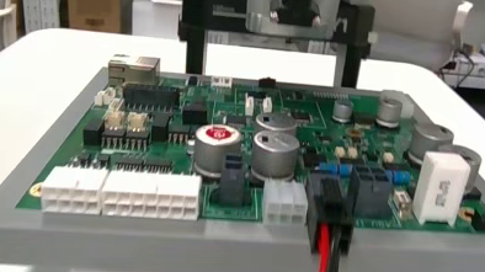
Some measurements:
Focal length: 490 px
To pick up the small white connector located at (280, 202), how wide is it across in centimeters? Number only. 1.5
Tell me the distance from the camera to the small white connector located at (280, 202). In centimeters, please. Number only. 16.5
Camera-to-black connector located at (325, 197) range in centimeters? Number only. 16.0
